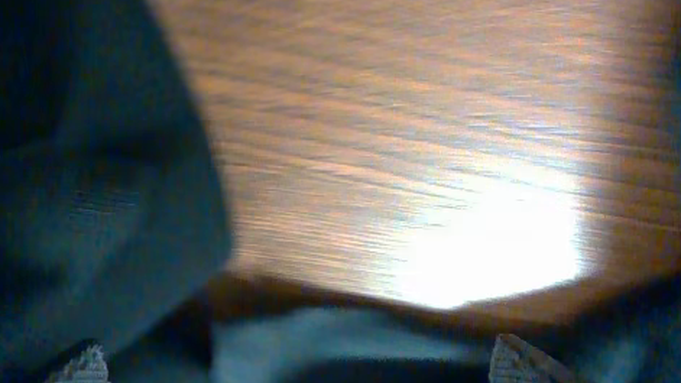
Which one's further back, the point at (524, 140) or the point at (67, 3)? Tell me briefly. the point at (524, 140)
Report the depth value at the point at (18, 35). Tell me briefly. The camera is 12.4 cm from the point at (18, 35).
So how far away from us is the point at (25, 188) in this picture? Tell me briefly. 13.2 cm from the camera.
